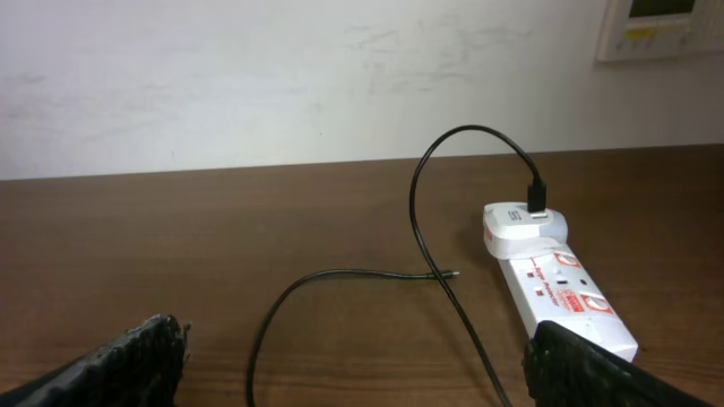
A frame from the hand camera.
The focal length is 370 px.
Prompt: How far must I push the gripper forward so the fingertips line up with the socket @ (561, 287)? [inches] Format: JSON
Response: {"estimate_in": 6.8}

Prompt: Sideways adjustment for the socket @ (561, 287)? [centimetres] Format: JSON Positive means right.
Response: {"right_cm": 16.6}

